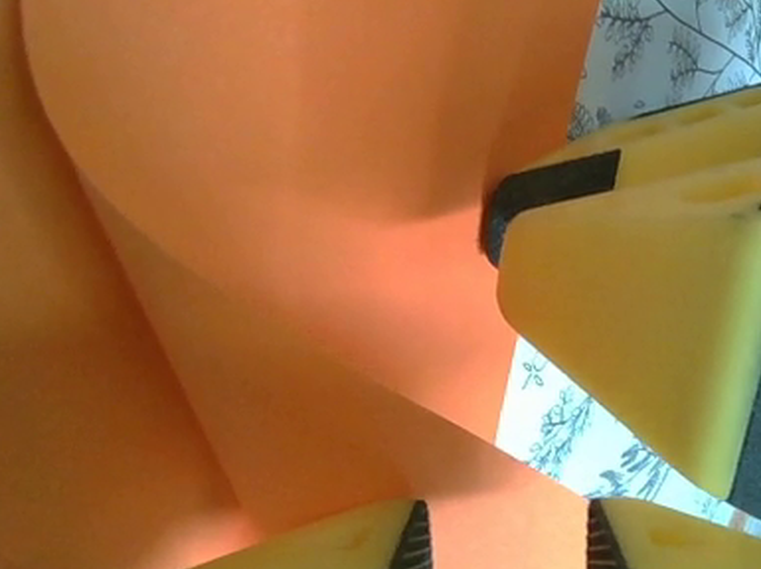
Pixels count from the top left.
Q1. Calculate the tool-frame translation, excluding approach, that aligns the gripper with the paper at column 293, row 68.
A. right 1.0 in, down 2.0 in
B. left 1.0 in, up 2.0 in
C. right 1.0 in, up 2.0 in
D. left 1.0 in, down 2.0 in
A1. B.

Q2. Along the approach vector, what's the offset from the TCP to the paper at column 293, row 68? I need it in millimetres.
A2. 20 mm

